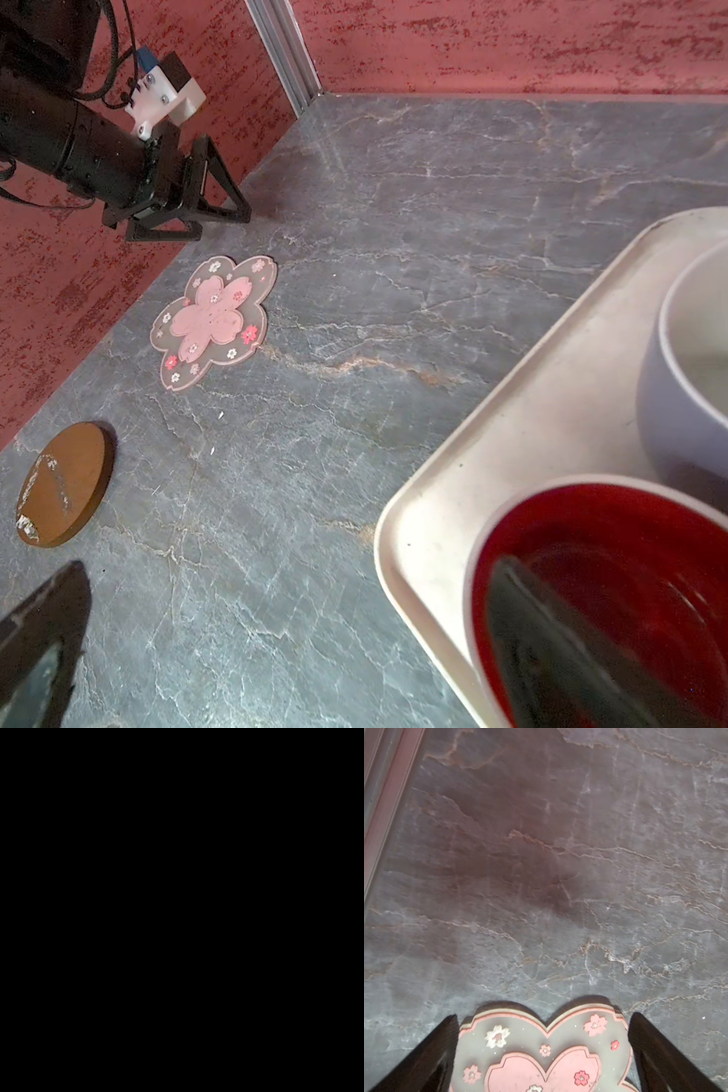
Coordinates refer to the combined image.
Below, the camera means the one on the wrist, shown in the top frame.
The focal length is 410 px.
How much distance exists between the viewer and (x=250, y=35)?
496 millimetres

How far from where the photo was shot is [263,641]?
0.235 meters

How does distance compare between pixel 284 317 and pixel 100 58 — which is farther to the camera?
pixel 100 58

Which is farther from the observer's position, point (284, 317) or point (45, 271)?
point (45, 271)

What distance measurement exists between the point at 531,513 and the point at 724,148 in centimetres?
27.5

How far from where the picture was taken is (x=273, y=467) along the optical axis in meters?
0.288

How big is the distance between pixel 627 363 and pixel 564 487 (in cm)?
12.6

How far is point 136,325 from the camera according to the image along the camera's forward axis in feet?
1.413

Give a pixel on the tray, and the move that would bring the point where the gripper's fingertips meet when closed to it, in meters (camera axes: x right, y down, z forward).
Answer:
(526, 440), offset (0.105, -0.010, 0.152)

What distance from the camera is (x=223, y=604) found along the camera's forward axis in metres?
0.251

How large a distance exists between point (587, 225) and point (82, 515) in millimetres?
434

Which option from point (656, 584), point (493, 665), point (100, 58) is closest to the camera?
point (493, 665)

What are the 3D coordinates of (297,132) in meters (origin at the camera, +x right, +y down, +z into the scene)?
(-0.088, -0.279, 0.512)

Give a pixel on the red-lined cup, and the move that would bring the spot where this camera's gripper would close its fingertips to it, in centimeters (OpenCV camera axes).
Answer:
(653, 598), offset (13.1, 3.8, 9.7)

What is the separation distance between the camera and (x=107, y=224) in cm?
33.9

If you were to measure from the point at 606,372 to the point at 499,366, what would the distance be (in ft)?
0.171

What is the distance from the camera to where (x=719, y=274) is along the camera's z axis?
176 mm

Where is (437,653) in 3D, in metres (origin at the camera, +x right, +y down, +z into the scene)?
(0.031, 0.124, 0.202)

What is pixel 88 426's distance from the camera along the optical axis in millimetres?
357
